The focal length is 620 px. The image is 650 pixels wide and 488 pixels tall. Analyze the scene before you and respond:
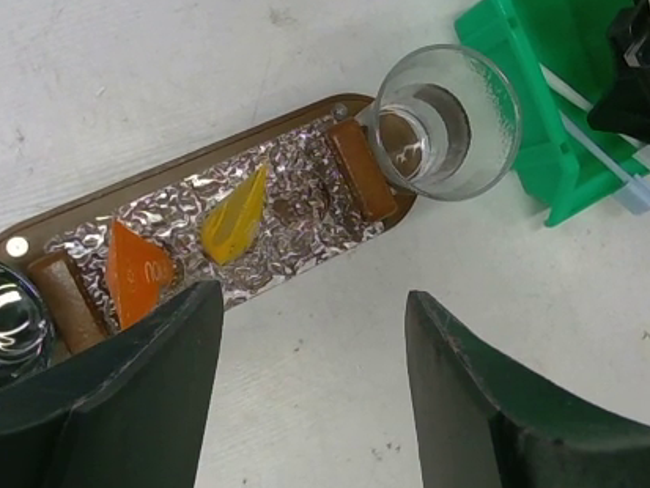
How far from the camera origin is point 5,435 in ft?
0.20

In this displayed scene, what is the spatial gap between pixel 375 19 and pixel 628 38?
7.22 inches

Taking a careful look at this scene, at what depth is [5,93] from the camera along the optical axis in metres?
0.40

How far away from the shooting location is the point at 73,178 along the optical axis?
41.0 centimetres

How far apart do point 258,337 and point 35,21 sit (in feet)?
0.85

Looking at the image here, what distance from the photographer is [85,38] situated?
41.0cm

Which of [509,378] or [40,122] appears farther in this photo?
[40,122]

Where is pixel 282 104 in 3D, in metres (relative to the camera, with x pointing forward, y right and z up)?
(0.440, -0.030, 0.099)

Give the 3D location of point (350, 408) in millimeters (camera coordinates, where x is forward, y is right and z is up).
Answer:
(454, 18, -120)

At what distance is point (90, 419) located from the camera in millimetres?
76

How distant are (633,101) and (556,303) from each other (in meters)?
0.17

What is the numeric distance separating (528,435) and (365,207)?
28.5 cm

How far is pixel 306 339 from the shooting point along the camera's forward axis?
44.6 cm

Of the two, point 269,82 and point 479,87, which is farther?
point 269,82

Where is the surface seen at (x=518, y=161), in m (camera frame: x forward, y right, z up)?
(0.466, 0.147, 0.063)

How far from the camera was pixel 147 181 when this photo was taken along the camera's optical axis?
0.40 meters

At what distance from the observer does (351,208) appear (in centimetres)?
35.2

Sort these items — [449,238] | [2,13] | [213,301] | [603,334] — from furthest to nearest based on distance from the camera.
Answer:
[603,334] > [449,238] > [2,13] > [213,301]

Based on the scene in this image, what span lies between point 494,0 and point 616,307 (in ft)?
0.89

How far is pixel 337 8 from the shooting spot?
450mm

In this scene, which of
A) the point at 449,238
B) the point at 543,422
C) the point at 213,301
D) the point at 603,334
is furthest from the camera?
the point at 603,334

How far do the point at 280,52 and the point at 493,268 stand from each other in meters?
0.23

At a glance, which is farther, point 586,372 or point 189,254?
point 586,372
